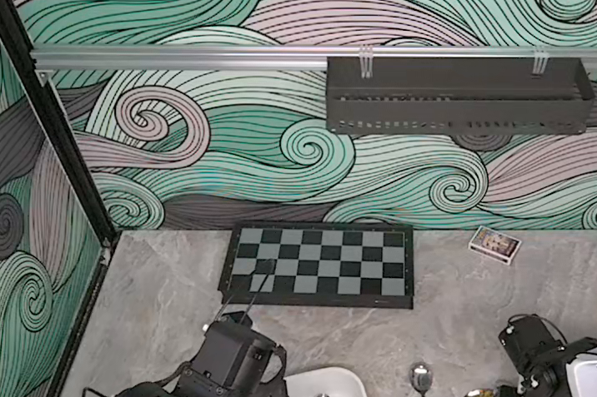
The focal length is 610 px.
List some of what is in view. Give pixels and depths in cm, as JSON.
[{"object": "small card box", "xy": [502, 247], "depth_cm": 119.9}, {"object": "aluminium back rail", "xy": [403, 53], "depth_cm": 95.4}]
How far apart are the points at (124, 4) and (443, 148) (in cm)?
58.4
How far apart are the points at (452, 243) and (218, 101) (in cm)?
51.9
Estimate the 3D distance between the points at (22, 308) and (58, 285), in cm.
12.7
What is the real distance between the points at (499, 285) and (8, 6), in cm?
92.9
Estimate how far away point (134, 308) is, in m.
1.12
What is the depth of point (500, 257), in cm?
119.3
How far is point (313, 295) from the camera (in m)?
1.11
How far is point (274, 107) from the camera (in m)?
1.07
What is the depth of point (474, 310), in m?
1.12
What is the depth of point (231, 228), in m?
1.20
